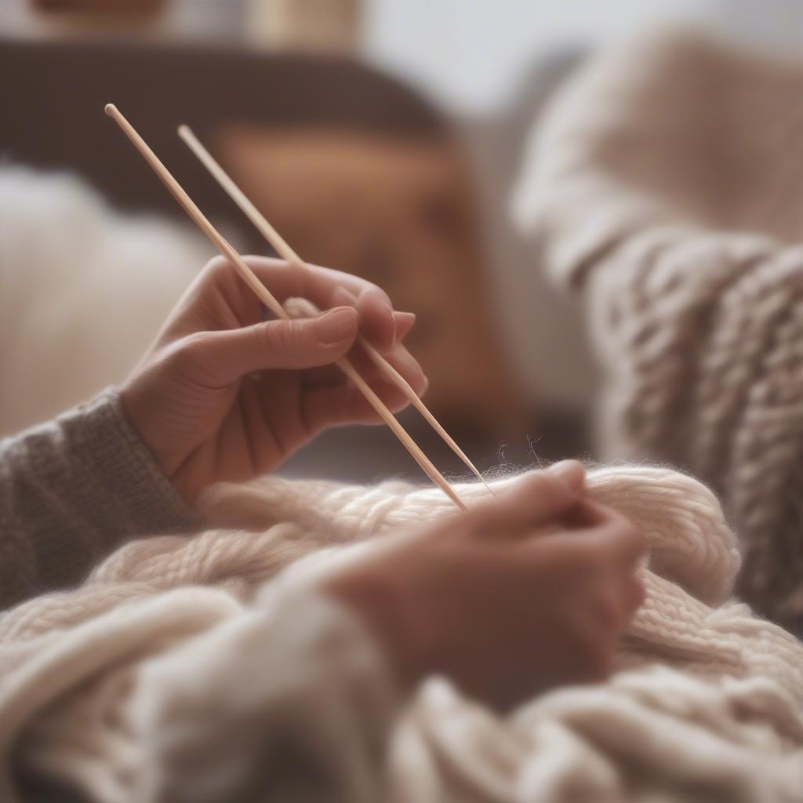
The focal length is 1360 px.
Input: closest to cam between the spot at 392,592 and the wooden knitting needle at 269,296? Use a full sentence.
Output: In this photo, of the spot at 392,592 and the wooden knitting needle at 269,296, the one closer to the camera is the spot at 392,592.
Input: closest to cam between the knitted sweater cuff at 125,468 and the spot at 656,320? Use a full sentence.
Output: In this photo, of the knitted sweater cuff at 125,468 and the spot at 656,320, the one closer to the camera is the knitted sweater cuff at 125,468.
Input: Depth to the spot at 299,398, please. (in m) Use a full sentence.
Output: The spot at 299,398 lies at roughly 0.650 meters from the camera.
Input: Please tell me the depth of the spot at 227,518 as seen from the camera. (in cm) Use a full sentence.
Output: The distance from the camera to the spot at 227,518 is 58.8 centimeters.
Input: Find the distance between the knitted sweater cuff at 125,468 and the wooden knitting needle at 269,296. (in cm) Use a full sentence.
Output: A string stretched from the knitted sweater cuff at 125,468 to the wooden knitting needle at 269,296 would measure 10.5 centimeters.
